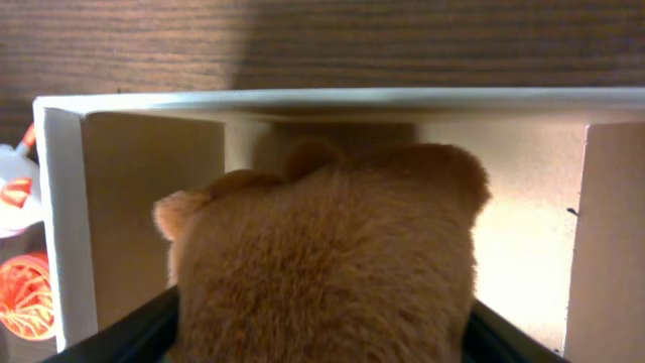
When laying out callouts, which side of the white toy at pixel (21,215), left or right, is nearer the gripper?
right
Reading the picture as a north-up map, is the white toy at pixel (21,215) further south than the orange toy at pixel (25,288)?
no
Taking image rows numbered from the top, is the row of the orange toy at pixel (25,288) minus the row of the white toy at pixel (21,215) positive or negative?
positive
